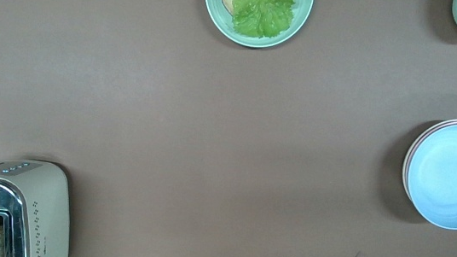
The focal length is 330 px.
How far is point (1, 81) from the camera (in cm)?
63.7
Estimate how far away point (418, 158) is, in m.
0.64
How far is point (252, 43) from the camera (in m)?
0.62
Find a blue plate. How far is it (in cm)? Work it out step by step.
Pixel: (443, 176)
Edges: (437, 124), (437, 226)
Apparent size = 226 - 124 = 102 px
Real size ≈ 19.8 cm
Depth = focal length × real size / apparent size = 330 × 19.8 / 102 = 64.1 cm
